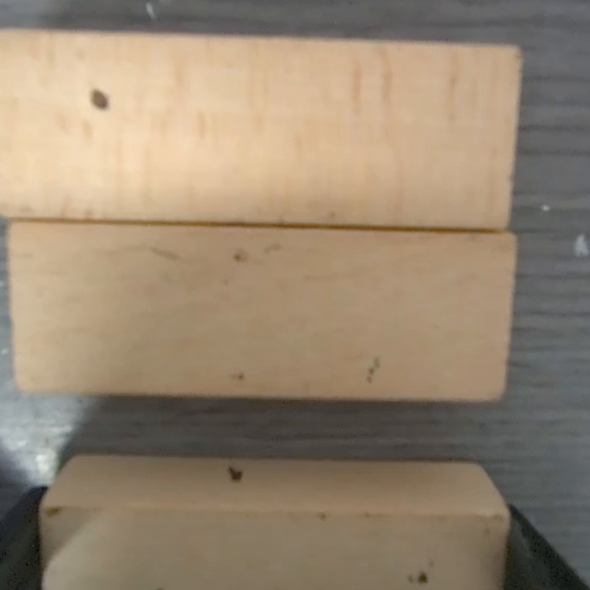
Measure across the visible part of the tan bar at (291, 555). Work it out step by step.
Physical span ≈ 7.1 cm
Edges: (41, 551), (506, 559)
Apparent span = √((506 - 41)² + (559 - 551)²) = 465 px
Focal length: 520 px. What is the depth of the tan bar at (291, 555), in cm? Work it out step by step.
Depth = focal length × physical span / apparent span = 520 × 7.1 / 465 = 7.9 cm
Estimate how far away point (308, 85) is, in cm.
6.8
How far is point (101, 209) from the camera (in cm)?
7.0
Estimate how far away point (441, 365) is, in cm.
7.6
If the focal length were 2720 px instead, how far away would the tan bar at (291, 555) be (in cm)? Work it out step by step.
Depth = focal length × physical span / apparent span = 2720 × 7.1 / 465 = 41.5 cm
